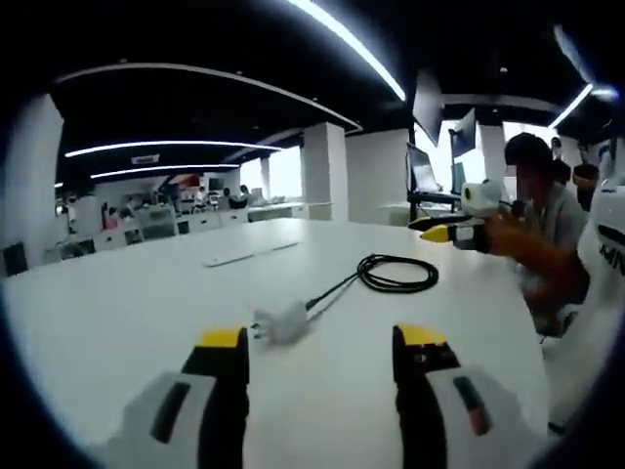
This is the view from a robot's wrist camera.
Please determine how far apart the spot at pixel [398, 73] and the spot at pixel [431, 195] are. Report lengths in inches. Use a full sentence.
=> The spot at pixel [398, 73] and the spot at pixel [431, 195] sit about 103.6 in from each other.
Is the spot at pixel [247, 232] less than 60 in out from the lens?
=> yes
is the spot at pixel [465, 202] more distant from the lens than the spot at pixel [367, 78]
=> no
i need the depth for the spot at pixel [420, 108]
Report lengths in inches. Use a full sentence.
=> The range from the camera to the spot at pixel [420, 108] is 27.1 in.
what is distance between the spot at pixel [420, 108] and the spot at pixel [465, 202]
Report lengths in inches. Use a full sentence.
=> Between the spot at pixel [420, 108] and the spot at pixel [465, 202], the distance is 24.7 in.
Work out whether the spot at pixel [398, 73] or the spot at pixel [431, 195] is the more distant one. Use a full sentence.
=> Between the spot at pixel [431, 195] and the spot at pixel [398, 73], the one that lies farther from the camera is the spot at pixel [398, 73].
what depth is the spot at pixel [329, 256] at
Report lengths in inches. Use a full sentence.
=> Measured from the camera, the spot at pixel [329, 256] is 18.9 in away.
